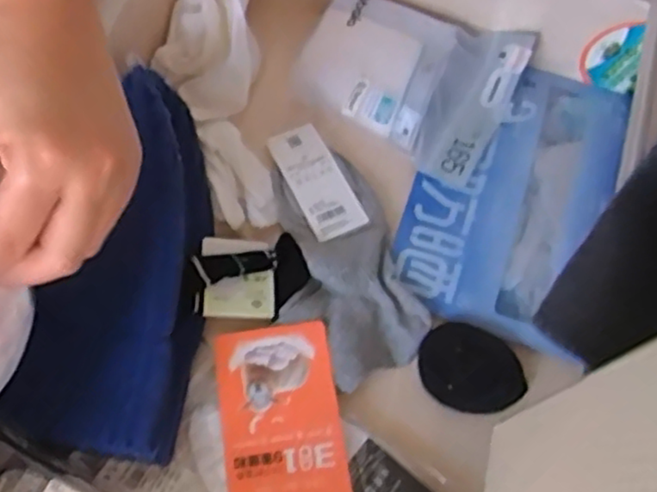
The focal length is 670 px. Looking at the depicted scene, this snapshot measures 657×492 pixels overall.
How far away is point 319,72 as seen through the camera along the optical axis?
0.545m

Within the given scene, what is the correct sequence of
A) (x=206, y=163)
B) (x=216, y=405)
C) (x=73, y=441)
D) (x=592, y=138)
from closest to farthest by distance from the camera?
(x=73, y=441) → (x=216, y=405) → (x=206, y=163) → (x=592, y=138)

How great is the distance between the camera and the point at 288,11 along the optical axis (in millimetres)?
579

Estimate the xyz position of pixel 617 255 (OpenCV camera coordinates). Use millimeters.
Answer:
(159, 5, 374)

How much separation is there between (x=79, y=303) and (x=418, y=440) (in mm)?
247

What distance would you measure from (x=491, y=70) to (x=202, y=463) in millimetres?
373

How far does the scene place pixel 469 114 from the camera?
1.756ft

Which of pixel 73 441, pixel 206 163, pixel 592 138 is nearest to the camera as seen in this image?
pixel 73 441

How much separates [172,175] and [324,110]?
0.164 meters

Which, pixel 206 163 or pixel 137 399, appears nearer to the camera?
pixel 137 399

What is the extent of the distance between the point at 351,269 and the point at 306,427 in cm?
11.6

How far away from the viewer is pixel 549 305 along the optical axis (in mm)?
385

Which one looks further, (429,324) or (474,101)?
(474,101)

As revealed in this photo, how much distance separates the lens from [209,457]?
17.44 inches

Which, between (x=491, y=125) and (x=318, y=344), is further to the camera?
(x=491, y=125)

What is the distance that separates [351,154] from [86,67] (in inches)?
10.70

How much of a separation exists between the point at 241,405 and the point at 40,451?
12.9 centimetres

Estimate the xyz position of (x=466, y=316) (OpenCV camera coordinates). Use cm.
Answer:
(10.0, 5.1, 49.3)

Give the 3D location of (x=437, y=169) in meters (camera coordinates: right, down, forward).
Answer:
(0.086, -0.060, 0.532)

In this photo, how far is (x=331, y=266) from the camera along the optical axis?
19.24 inches

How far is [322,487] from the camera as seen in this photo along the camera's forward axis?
0.432 metres

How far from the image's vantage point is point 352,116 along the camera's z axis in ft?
1.773

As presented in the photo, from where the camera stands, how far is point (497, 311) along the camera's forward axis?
0.494 meters
